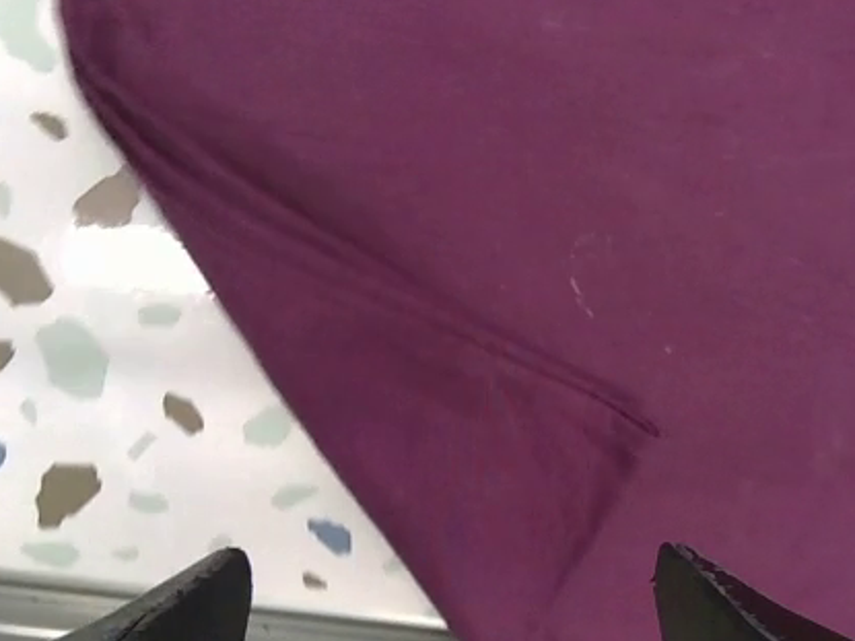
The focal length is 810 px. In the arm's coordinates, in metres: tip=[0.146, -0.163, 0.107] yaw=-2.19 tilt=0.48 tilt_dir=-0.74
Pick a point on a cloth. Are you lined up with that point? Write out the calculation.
Cloth: at (619, 238)
Spot straight below the gripper: (444, 398)
Gap right in the picture: about 0.049 m
Gap up in the picture: about 0.046 m
Picture right, in the arm's axes = (cos(yaw), sin(yaw)) = (cos(-2.19), sin(-2.19)) = (-0.580, -0.814)
Picture up, in the arm's axes = (-sin(yaw), cos(yaw)) = (0.814, -0.580)
Move = gap right * picture right + gap up * picture up = 0.049 * (-0.580, -0.814) + 0.046 * (0.814, -0.580) = (0.009, -0.067) m
New position = tip + move = (0.146, -0.163) + (0.009, -0.067) = (0.155, -0.230) m
Distance to move = sqrt(0.009^2 + (-0.067)^2) = 0.068 m
Lined up (within 0.02 m)? 0.068 >= 0.02, so no
